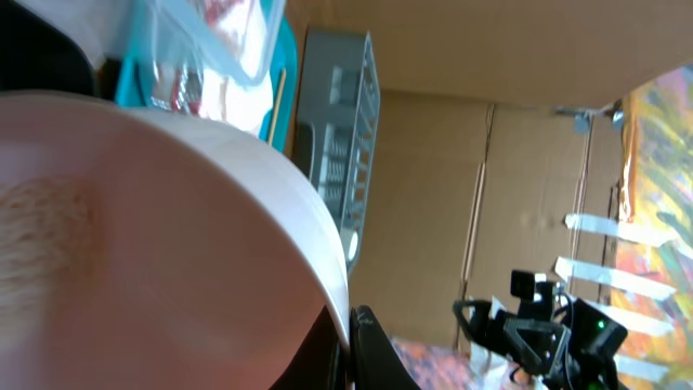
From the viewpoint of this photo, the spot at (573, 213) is 44.0 inches away.
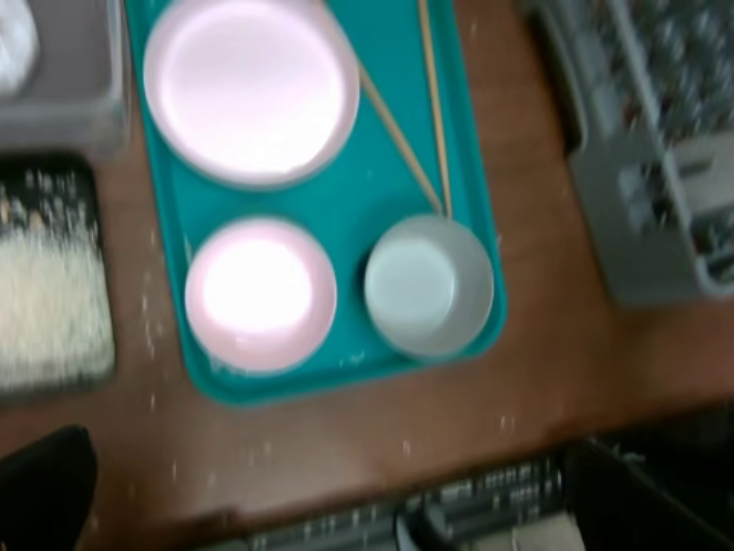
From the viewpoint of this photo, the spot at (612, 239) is 20.5 inches away.
